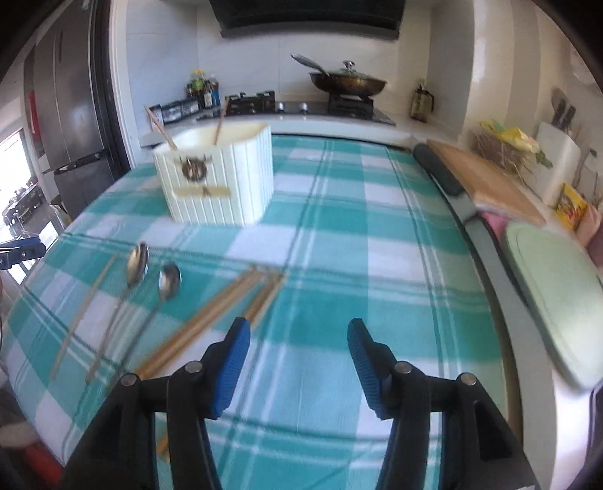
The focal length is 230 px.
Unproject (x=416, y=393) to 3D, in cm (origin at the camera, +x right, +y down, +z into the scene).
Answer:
(3.9, 4.3, 5.9)

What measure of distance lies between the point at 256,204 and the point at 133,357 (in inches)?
9.93

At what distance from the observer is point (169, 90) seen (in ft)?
2.505

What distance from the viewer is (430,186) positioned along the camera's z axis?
44.3cm

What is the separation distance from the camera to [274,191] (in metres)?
0.402

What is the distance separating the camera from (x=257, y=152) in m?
0.273

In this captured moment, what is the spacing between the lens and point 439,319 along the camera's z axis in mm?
216

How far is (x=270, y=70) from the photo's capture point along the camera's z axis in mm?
918

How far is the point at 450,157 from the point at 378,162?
190mm

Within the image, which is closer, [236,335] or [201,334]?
[236,335]

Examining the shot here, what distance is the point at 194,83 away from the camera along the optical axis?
858 millimetres

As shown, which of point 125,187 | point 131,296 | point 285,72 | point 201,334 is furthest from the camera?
point 285,72

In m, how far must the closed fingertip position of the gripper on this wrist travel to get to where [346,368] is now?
0.094

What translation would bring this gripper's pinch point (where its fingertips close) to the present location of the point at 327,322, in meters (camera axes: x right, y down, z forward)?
(0.029, 0.024, 0.093)

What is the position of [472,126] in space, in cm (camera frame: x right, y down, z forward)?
(63.3, -48.9, 55.0)

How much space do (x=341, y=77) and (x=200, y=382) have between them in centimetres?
91.7

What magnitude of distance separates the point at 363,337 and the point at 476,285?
10.32 inches

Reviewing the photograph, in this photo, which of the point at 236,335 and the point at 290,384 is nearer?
the point at 236,335

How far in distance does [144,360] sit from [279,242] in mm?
221

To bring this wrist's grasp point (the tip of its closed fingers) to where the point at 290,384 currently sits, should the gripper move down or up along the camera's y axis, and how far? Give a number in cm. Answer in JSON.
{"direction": "down", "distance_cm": 6.9}

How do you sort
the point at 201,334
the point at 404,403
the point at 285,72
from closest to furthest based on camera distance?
1. the point at 404,403
2. the point at 201,334
3. the point at 285,72

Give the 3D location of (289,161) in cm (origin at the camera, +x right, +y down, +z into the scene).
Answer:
(-1.8, -23.5, 50.9)

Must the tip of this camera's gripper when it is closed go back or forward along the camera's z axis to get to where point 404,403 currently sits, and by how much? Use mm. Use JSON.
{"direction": "back", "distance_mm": 73}

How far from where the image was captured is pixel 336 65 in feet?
2.816

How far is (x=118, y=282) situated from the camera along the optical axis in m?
0.251

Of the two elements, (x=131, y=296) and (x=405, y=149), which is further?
(x=405, y=149)

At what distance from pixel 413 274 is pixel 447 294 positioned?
0.051m
